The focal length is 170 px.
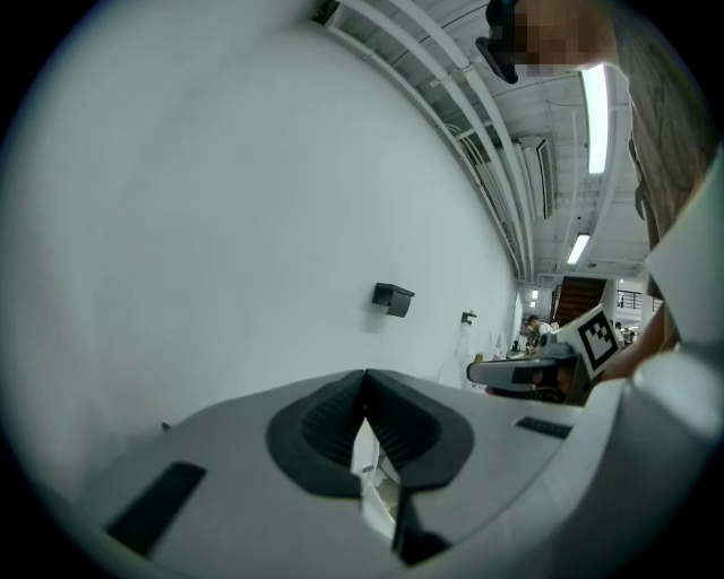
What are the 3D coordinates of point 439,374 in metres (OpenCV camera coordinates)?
(0.377, 0.410, 0.721)

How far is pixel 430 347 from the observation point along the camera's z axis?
1.135m

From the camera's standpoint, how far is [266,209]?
1.638ft

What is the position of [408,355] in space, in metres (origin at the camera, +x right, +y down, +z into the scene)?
(0.301, 0.413, 0.995)

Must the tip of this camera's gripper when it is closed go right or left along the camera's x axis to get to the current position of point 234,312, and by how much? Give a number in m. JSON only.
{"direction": "left", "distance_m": 0.406}

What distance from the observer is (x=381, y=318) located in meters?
0.834

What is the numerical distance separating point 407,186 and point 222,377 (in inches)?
48.65

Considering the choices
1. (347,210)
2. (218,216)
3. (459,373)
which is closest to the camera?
(218,216)

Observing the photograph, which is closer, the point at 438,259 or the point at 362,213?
the point at 362,213

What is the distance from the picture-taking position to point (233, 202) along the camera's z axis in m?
0.436

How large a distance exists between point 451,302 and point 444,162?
115.4 centimetres

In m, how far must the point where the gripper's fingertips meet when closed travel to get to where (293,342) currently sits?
0.561

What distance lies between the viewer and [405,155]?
858 mm

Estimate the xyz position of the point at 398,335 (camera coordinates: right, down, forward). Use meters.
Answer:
(0.214, 0.258, 0.918)

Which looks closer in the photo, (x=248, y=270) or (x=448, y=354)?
(x=248, y=270)

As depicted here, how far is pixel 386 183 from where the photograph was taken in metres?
0.785

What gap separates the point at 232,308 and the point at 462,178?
198.1 centimetres

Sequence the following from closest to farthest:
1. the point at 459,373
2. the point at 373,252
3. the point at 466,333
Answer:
the point at 373,252 → the point at 459,373 → the point at 466,333

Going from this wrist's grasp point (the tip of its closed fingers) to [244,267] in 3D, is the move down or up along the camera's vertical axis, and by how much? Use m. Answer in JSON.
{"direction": "up", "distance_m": 0.121}

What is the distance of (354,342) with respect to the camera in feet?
2.459

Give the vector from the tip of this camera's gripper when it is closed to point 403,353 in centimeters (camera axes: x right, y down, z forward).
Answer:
(24.7, 32.9, 84.8)

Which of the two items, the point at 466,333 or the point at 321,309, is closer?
the point at 321,309

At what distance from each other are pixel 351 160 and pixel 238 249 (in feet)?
1.970

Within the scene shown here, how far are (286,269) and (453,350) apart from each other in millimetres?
1512

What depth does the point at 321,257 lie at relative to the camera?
0.632 meters

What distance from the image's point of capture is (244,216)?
1.519 ft

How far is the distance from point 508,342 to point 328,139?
5751mm
